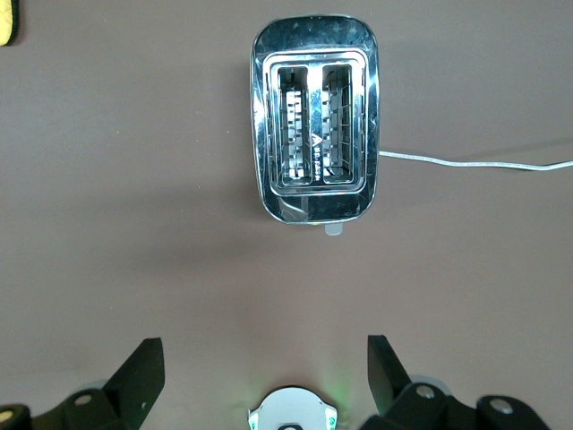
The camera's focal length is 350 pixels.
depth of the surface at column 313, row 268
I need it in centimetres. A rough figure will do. 66 centimetres.
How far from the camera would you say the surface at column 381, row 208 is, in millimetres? 625 millimetres.
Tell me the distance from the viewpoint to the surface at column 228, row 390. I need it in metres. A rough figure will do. 0.73 metres.
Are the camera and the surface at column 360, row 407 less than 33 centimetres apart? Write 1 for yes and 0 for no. 0
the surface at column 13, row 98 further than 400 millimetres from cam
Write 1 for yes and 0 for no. 1
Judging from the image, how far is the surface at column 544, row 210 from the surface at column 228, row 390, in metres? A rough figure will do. 0.71 metres.
